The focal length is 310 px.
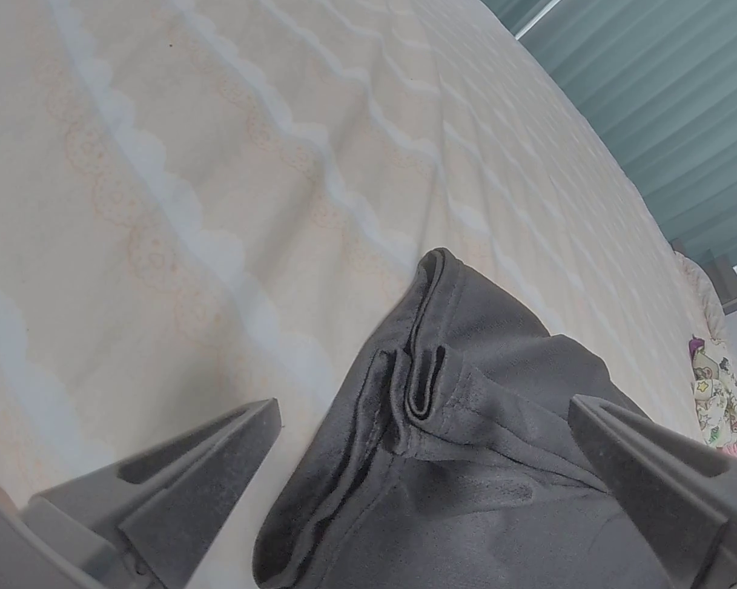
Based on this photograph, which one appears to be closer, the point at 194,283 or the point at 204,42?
the point at 194,283

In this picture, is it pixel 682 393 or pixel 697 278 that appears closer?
pixel 682 393

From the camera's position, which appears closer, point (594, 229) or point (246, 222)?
point (246, 222)

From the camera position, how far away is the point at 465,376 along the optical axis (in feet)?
0.387

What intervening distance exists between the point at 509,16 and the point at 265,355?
1.688m

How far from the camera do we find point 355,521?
0.099 meters

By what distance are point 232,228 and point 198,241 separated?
0.56 inches

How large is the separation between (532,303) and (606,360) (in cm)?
13.3

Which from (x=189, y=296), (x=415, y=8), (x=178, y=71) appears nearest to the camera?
(x=189, y=296)

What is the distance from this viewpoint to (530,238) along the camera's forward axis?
248mm

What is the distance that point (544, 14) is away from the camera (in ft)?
3.001

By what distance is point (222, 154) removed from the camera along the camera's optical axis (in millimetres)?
127

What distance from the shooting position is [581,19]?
845 mm

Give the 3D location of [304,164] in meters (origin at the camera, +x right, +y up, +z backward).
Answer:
(-0.034, 0.064, -0.150)

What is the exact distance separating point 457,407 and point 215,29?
9.65 inches

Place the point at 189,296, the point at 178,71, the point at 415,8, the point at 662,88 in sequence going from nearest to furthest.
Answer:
the point at 189,296 < the point at 178,71 < the point at 415,8 < the point at 662,88

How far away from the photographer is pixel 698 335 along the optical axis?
2.180 ft

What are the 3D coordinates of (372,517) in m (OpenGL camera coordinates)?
(-0.001, -0.080, -0.102)

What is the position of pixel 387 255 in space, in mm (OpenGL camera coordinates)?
(9, 20, -159)

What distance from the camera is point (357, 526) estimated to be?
0.325ft

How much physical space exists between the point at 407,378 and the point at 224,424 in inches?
2.63

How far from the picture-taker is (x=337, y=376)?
0.124 m

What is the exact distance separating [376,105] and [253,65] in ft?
0.296
